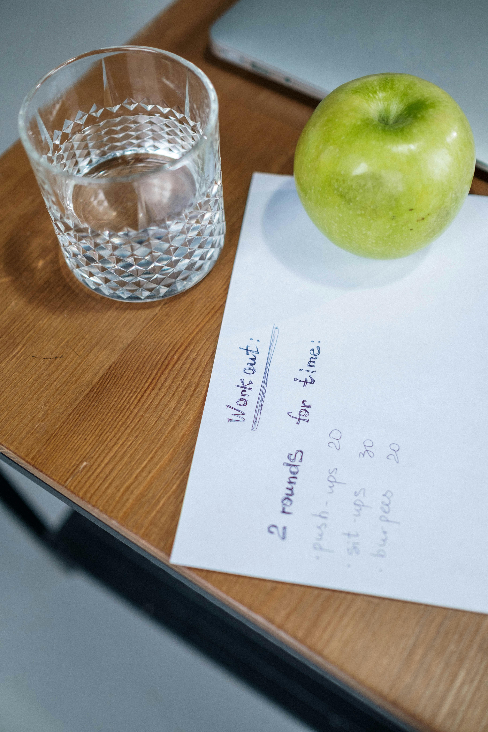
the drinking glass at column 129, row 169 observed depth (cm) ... 39.0
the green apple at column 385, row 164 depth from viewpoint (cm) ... 32.9
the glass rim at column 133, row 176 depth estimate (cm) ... 31.2
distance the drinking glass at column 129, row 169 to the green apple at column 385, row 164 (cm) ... 12.7
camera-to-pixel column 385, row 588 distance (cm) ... 30.7
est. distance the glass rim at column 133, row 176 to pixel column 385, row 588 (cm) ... 18.2
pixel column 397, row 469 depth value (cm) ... 32.8
